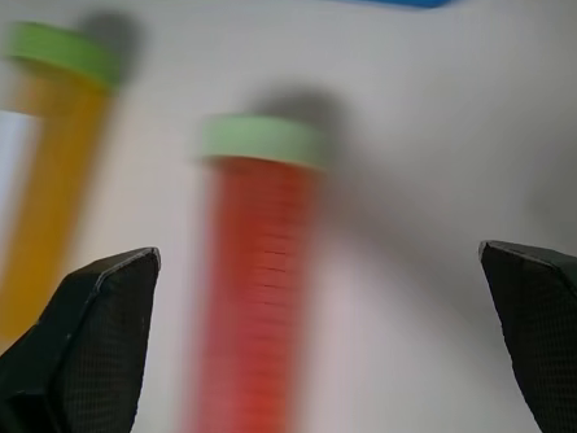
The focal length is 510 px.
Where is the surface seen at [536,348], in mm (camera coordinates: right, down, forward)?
(41, 22, 83)

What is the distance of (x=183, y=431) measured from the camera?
157 millimetres

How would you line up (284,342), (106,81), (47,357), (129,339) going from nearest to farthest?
(47,357) → (129,339) → (284,342) → (106,81)

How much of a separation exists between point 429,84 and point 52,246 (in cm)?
12.9

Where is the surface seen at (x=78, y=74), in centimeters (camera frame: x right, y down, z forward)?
(-6.6, -4.4, 16.0)

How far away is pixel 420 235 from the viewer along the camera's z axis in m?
0.148

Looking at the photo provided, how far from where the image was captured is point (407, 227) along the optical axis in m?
0.150

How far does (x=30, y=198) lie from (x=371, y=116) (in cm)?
10.9

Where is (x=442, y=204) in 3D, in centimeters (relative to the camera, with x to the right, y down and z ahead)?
(4.4, -0.3, 14.8)

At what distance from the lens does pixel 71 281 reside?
0.075 m

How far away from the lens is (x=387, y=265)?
0.150m

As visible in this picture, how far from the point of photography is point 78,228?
6.83 inches

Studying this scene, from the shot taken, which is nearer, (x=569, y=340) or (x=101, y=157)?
(x=569, y=340)

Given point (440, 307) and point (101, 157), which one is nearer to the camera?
point (440, 307)

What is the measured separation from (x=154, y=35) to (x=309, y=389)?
0.130 meters

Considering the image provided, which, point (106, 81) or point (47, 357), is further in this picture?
point (106, 81)

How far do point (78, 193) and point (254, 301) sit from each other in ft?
0.248

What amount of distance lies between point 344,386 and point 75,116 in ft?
0.390

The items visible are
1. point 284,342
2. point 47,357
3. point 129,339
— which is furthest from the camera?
point 284,342

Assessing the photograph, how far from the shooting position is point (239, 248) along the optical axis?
5.48 inches

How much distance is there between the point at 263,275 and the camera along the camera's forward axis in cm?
13.8

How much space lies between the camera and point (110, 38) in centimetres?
18.5

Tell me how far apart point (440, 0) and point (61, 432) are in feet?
0.493
